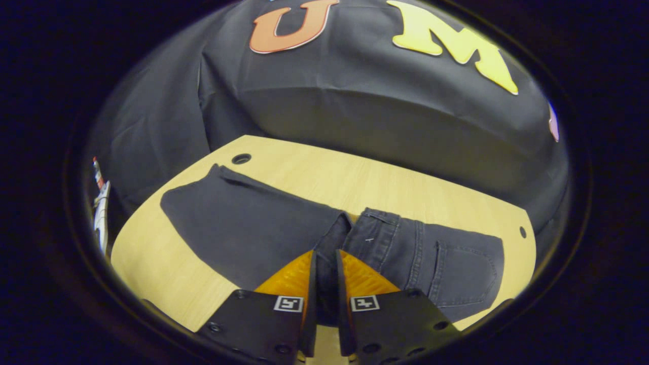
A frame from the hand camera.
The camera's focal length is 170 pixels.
> What's the distance to the point at (229, 231) from the camera position, in inches?
7.6in.
> What distance separates the jeans located at (263, 228) from the camera, in inches?
7.9in.
> Measure how much further back the point at (287, 154) is relative to the point at (412, 212). Use inches.
5.8in.
> Distance from camera to the point at (276, 157) minus distance to the point at (365, 193): what is it, in inches?
3.9in.
> Estimate the true distance between the point at (276, 157) and the jeans located at (263, 228). Use inches.
9.8in.
> is the point at (407, 203) closer than 5in to the camera
No.
